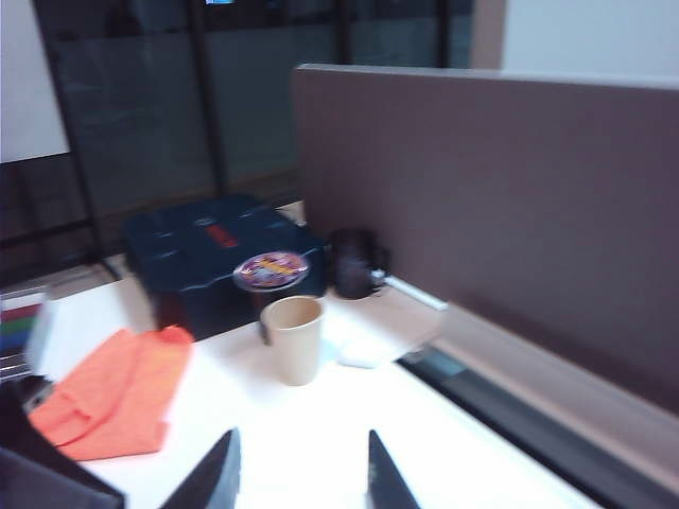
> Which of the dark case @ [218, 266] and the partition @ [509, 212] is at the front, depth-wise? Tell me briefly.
The partition, it seems.
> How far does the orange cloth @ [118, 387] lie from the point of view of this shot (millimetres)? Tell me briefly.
Looks like 606 mm.
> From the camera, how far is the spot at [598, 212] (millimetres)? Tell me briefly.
Estimated at 488 mm.
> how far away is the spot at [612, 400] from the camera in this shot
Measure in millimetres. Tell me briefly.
The spot at [612, 400] sits about 502 mm away.
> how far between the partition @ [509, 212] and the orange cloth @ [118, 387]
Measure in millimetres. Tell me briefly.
It comes to 526 mm.
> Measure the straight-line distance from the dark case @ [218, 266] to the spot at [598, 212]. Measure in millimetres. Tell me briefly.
Around 507 mm.
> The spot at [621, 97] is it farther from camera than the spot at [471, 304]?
No.
